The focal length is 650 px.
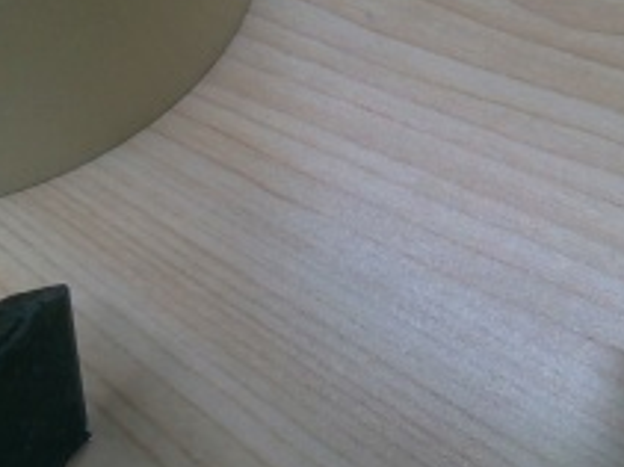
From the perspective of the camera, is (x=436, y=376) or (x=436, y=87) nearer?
(x=436, y=376)

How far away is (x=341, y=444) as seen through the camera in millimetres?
94

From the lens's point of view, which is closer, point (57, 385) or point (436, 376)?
point (57, 385)

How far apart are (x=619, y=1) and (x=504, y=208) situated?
61mm

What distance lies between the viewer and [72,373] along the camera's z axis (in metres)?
0.08

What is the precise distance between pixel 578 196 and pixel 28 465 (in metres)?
0.10

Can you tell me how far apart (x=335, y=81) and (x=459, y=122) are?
0.085ft

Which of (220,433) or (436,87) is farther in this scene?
(436,87)

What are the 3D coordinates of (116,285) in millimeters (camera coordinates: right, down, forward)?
(-32, 9, 107)

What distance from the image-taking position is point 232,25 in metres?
0.13

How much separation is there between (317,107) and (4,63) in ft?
0.18

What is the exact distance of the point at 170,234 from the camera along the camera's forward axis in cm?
11.2

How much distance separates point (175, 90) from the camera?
124 mm

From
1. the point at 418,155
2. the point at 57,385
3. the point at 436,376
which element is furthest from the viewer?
the point at 418,155

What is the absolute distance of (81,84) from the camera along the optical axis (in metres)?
0.11

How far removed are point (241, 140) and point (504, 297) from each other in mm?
55

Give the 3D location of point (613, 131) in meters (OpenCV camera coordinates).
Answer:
(0.057, -0.019, 0.121)

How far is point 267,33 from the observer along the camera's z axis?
0.14 meters

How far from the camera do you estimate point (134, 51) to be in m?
0.11

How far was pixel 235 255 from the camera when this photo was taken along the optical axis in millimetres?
110

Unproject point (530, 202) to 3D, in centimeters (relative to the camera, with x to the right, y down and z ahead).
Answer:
(3.9, -0.5, 11.4)

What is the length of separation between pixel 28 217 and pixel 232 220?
0.118 ft

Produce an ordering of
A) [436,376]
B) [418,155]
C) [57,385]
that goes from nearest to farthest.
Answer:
[57,385] < [436,376] < [418,155]
